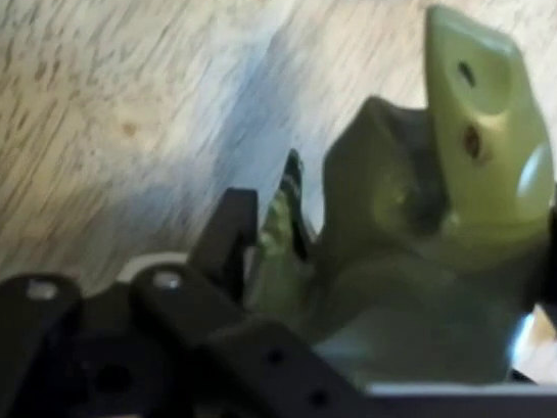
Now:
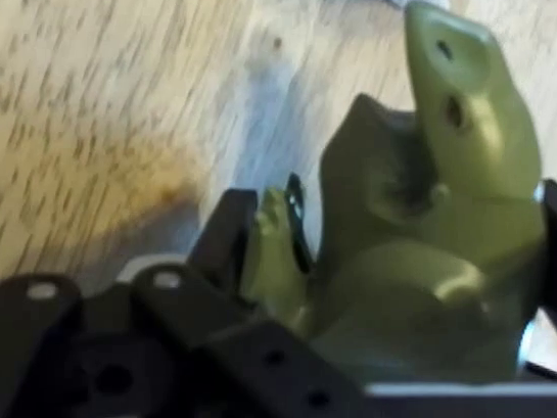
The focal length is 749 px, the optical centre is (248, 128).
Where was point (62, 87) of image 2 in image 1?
[29, 9]
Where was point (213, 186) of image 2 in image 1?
[177, 125]
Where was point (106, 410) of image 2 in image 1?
on the gripper
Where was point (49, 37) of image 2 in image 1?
out of view
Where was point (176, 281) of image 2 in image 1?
on the gripper
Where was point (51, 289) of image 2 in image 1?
on the gripper
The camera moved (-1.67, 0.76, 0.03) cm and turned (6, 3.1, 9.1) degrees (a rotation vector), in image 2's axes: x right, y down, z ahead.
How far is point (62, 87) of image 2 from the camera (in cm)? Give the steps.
Same point in image 1: (29, 9)
Lens distortion: small
Corrected for the turn = (29, 9) rotated by (-6, -3.1, -9.1) degrees = (-24, 126)
Disparity in x = -24 - 62 = -86 px
Pixels from centre = -24 - 248 = -272 px
Depth = (focal length * move right - pixels from centre * move ahead) / disparity = (749 * (-1.67) - (-272) * 0.03) / (-86) = (-1250.83 - (-8.16)) / (-86) = -1242.67 / (-86) = 14.4 cm
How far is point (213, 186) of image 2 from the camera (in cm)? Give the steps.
Same point in image 1: (177, 125)
Lens distortion: small
Corrected for the turn = (177, 125) rotated by (-6, -3.1, -9.1) degrees = (142, 218)
Disparity in x = 142 - 213 = -71 px
Pixels from centre = 142 - 248 = -106 px
Depth = (focal length * move right - pixels from centre * move ahead) / disparity = (749 * (-1.67) - (-106) * 0.03) / (-71) = (-1250.83 - (-3.18)) / (-71) = -1247.65 / (-71) = 17.6 cm
